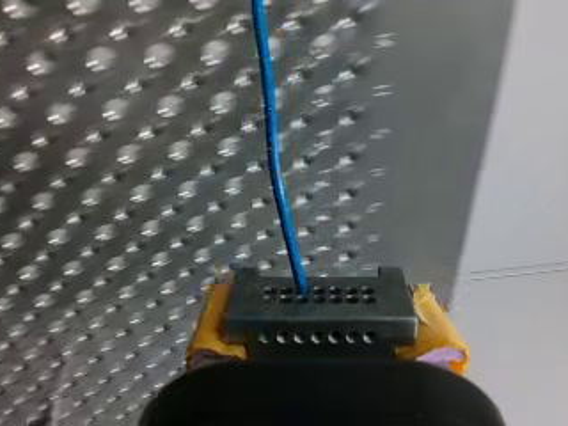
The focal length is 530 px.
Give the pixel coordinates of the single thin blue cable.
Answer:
[268, 116]

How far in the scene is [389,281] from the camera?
12.4 cm

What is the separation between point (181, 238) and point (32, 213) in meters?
0.063

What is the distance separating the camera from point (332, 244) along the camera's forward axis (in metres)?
0.264

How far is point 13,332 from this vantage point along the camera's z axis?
0.280m

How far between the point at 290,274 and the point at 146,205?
7.9 cm

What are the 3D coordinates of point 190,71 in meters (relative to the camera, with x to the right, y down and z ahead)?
(-0.034, -0.052, 0.202)

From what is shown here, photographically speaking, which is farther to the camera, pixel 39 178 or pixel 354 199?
pixel 354 199

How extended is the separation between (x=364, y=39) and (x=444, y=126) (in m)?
0.055

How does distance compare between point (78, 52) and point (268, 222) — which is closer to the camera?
point (78, 52)

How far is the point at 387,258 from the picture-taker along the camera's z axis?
0.900 feet

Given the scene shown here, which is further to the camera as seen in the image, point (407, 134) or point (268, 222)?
point (268, 222)

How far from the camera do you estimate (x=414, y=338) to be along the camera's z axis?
4.44 inches

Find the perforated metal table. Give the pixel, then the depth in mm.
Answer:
(63, 176), 226 mm

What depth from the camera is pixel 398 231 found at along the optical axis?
0.263 metres

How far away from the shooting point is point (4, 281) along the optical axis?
259 millimetres

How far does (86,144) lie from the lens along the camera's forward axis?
217mm

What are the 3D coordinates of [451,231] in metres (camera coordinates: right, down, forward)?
(0.085, 0.009, 0.267)

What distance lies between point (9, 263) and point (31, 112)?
0.269 ft
